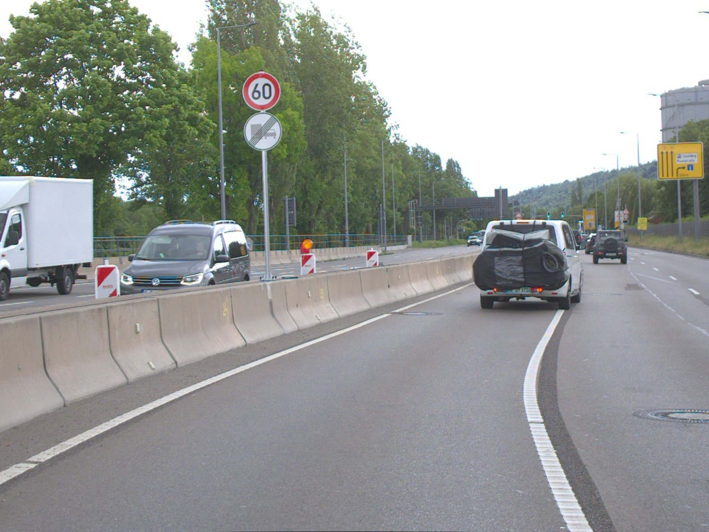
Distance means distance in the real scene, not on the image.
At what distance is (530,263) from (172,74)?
120 ft

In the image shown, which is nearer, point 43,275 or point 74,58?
point 43,275

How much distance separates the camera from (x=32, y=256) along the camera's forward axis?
36.8 m

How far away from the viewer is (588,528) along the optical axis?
8.20 metres

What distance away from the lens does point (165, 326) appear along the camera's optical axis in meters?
16.8

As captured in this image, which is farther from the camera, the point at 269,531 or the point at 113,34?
the point at 113,34

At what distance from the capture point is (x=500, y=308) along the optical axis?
31.2 metres

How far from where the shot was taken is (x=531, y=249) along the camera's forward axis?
2953 centimetres

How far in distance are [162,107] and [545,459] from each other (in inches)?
2234

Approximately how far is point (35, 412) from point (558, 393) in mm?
5539

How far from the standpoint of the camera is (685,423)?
12845mm

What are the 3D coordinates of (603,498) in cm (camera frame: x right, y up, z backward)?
(150, -139, -916)

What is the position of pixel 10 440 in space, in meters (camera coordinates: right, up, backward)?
(-2.51, -1.27, -11.06)

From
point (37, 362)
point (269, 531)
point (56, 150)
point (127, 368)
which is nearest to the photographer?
point (269, 531)

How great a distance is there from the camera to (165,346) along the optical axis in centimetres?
1659

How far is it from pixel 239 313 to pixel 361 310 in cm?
829

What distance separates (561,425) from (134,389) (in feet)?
14.4

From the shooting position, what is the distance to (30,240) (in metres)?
36.9

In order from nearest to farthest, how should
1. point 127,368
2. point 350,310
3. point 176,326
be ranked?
point 127,368
point 176,326
point 350,310

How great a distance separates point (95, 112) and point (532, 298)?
33289 mm

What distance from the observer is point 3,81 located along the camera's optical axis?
62278 mm

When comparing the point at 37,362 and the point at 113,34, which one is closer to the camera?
the point at 37,362

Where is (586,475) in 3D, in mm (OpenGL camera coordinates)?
(1524, -1366, -10007)
